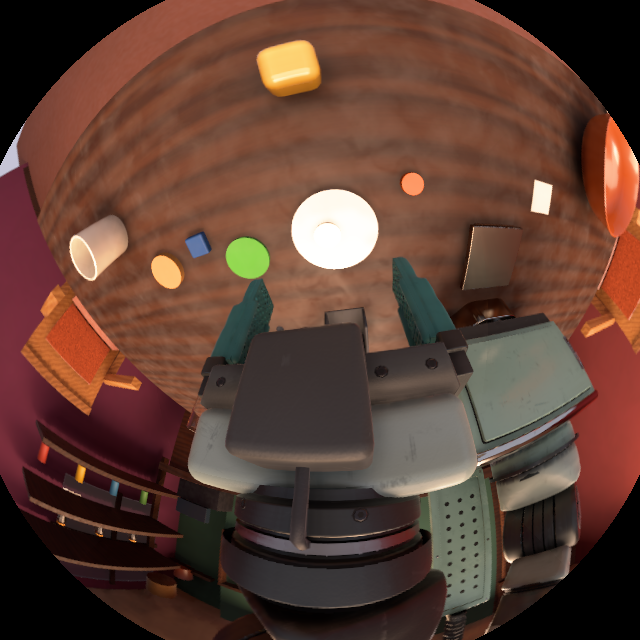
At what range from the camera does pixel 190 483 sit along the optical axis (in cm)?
134.4

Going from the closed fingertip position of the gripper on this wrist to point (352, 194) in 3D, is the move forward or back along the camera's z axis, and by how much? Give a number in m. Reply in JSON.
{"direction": "forward", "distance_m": 0.044}

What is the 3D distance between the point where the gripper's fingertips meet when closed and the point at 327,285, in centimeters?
13.5

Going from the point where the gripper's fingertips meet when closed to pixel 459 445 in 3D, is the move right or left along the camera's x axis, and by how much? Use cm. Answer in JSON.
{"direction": "right", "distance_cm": 3.1}

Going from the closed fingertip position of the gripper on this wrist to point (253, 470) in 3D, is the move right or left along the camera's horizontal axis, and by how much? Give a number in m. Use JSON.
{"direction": "left", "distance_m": 0.026}

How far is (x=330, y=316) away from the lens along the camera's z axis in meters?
0.324

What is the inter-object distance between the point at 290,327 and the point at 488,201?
351 millimetres

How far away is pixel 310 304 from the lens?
313mm

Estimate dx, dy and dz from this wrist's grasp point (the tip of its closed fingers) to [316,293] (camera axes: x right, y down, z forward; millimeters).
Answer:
(-11, -10, 144)

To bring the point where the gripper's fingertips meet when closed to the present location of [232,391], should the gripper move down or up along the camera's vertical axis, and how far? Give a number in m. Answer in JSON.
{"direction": "down", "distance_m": 0.054}

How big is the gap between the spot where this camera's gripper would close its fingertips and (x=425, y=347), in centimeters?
9.9

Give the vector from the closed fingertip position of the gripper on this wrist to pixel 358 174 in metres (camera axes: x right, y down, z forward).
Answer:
(0.034, -0.127, 0.032)

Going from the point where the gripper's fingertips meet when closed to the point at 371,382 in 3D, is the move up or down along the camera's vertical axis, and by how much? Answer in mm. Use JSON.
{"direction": "down", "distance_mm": 48}

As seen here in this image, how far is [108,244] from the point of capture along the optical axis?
18.2cm

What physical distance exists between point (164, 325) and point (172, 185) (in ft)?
0.926

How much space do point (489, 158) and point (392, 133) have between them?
0.422 feet

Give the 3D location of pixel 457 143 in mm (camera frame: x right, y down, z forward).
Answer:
(153, -196, 144)

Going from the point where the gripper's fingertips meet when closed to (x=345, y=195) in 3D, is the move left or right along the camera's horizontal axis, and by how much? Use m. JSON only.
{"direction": "right", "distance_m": 0.021}

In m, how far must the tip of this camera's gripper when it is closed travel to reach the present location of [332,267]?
0.115

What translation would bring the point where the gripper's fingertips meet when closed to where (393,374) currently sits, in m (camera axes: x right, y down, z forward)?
(0.018, 0.045, -0.090)
